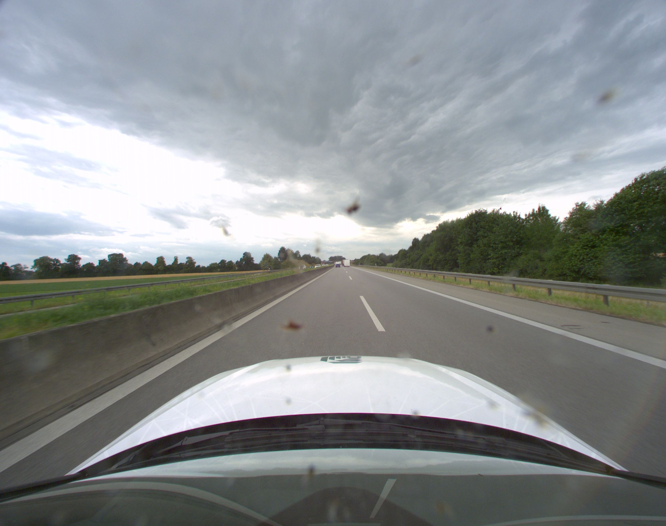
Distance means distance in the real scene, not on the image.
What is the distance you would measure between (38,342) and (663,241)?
41376 mm

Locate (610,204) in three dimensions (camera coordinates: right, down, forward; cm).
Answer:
(3184, -653, 2907)

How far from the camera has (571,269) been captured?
3106 centimetres

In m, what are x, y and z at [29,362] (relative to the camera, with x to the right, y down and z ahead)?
(-3.26, 1.05, 2.64)

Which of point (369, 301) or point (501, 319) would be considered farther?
point (369, 301)

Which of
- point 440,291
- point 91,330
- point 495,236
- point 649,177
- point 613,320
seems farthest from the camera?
point 495,236

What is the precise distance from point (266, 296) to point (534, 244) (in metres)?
48.6

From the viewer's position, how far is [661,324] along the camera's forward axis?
220 inches

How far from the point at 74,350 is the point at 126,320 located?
2.57 feet

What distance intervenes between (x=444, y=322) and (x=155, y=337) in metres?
6.01

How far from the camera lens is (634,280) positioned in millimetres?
27219

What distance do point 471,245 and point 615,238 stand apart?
2952cm

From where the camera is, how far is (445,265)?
235 feet

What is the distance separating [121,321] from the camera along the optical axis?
3777mm

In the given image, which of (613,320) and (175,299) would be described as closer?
(175,299)

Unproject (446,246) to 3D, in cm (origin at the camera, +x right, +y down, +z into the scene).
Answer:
(3203, -445, 7296)

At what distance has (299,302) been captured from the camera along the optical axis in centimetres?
975

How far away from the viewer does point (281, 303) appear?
966cm

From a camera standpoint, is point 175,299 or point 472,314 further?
point 472,314

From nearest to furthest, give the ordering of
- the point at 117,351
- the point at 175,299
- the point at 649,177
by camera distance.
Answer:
the point at 117,351 → the point at 175,299 → the point at 649,177

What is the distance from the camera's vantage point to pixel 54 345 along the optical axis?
290 centimetres

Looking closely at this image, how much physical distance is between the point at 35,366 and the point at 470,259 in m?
63.0

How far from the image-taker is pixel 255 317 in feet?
23.3
